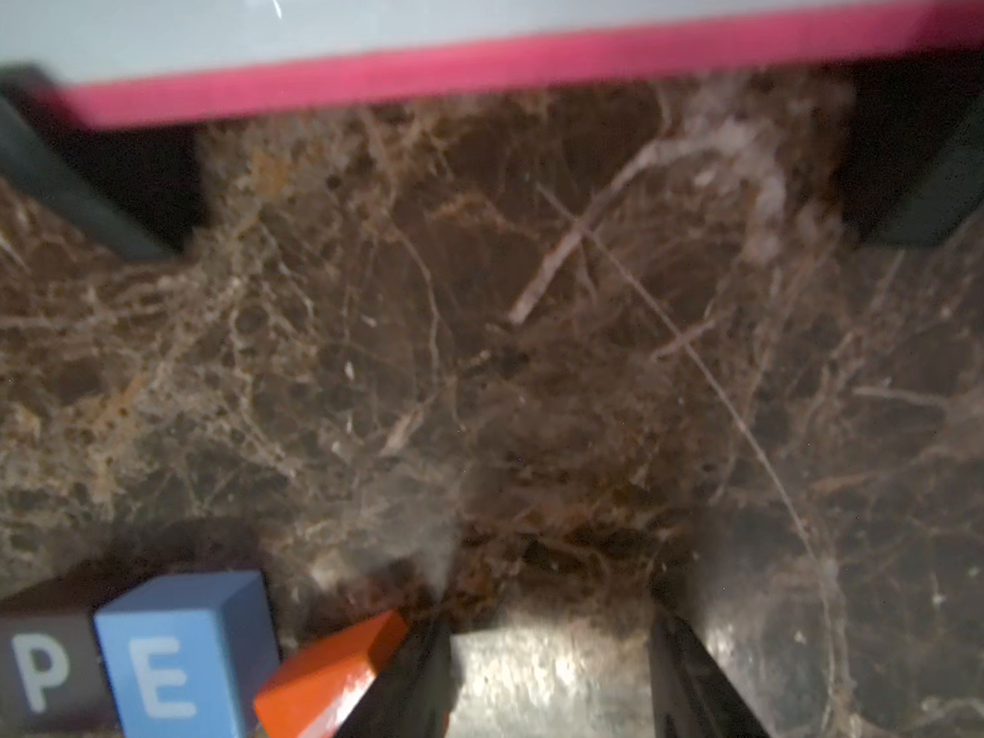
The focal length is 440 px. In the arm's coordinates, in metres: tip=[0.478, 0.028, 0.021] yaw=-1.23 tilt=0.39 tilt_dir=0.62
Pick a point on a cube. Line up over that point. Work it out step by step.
Cube: pixel (34, 631)
Spot straight below the gripper: (548, 630)
Error right in the picture ≈ -0.114 m
Error up in the picture ≈ 0.000 m
Picture right, in the arm's axes = (cos(yaw), sin(yaw)) = (cos(-1.23), sin(-1.23)) = (0.334, -0.942)
Picture up, in the arm's axes = (-sin(yaw), cos(yaw)) = (0.942, 0.334)
Move = error right × picture right + error up × picture up = -0.114 × (0.334, -0.942) + 0.000 × (0.942, 0.334) = (-0.038, 0.107) m
New position = tip + move = (0.478, 0.028) + (-0.038, 0.107) = (0.440, 0.135) m
Length of the move = √((-0.038)² + 0.107²) = 0.114 m
Already lined up (within 0.02 m)? 0.114 ≥ 0.02, so no
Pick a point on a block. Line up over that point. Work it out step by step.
Block: pixel (186, 634)
Spot straight below the gripper: (548, 630)
Error right in the picture ≈ -0.076 m
Error up in the picture ≈ 0.002 m
Picture right, in the arm's axes = (cos(yaw), sin(yaw)) = (cos(-1.23), sin(-1.23)) = (0.334, -0.942)
Picture up, in the arm's axes = (-sin(yaw), cos(yaw)) = (0.942, 0.334)
Move = error right × picture right + error up × picture up = -0.076 × (0.334, -0.942) + 0.002 × (0.942, 0.334) = (-0.024, 0.072) m
New position = tip + move = (0.478, 0.028) + (-0.024, 0.072) = (0.454, 0.100) m
Length of the move = √((-0.024)² + 0.072²) = 0.076 m
Already lined up (within 0.02 m)? 0.076 ≥ 0.02, so no
